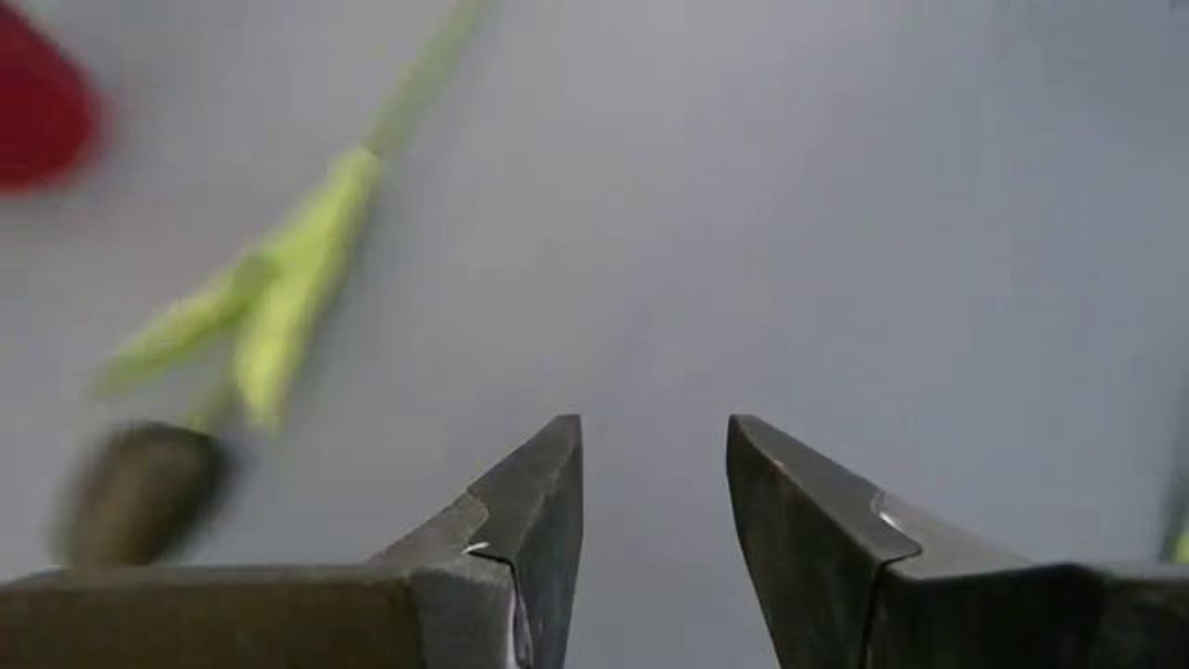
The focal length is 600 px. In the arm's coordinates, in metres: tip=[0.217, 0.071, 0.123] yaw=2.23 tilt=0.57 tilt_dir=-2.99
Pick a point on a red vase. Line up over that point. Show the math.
Red vase: at (47, 103)
Where the gripper would land: (528, 434)
Offset right in the picture ≈ -0.149 m
Offset up in the picture ≈ 0.097 m
Picture right, in the arm's axes = (cos(yaw), sin(yaw)) = (cos(2.23), sin(2.23)) = (-0.612, 0.790)
Picture up, in the arm's axes = (-sin(yaw), cos(yaw)) = (-0.790, -0.612)
Move = offset right × picture right + offset up × picture up = -0.149 × (-0.612, 0.790) + 0.097 × (-0.790, -0.612) = (0.015, -0.177) m
New position = tip + move = (0.217, 0.071) + (0.015, -0.177) = (0.232, -0.106) m
Length of the move = √(0.015² + (-0.177)²) = 0.178 m
Lined up before moving (within 0.02 m)? 0.178 ≥ 0.02, so no
